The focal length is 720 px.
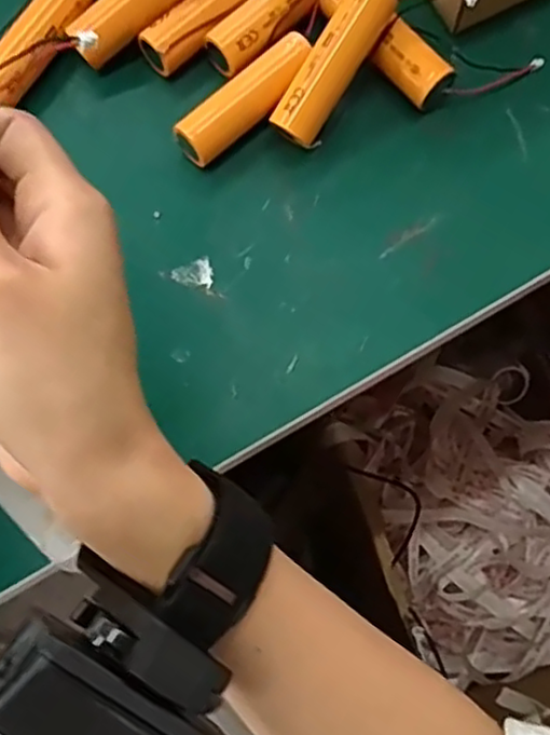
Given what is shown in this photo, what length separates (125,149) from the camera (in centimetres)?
34.3

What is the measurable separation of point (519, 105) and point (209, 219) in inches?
6.02

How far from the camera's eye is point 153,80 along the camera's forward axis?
35.2cm

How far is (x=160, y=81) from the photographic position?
0.353 meters

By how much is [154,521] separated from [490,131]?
0.247 meters

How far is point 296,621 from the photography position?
217mm

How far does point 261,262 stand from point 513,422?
2.108 feet

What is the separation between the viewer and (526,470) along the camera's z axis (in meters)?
0.848

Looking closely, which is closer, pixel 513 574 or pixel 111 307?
pixel 111 307

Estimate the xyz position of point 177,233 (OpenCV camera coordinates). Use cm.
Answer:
(-4.5, -6.1, 33.1)

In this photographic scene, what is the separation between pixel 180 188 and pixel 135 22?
0.078 m

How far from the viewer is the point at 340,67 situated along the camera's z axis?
32.3 cm

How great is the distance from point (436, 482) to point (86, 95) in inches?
23.27

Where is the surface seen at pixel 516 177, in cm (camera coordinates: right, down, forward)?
(10.9, -8.6, 33.3)

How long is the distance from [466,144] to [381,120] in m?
0.041

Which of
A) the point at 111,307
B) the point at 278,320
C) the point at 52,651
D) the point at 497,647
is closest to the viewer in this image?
the point at 52,651

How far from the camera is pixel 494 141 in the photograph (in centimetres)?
33.8

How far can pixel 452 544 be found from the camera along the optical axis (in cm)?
81.6

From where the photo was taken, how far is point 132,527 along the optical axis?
0.194 meters

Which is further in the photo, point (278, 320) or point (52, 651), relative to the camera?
point (278, 320)

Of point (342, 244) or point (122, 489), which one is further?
point (342, 244)

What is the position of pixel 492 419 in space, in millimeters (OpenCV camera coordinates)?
(266, 64, 887)

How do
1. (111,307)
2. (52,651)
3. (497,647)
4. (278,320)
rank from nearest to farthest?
1. (52,651)
2. (111,307)
3. (278,320)
4. (497,647)
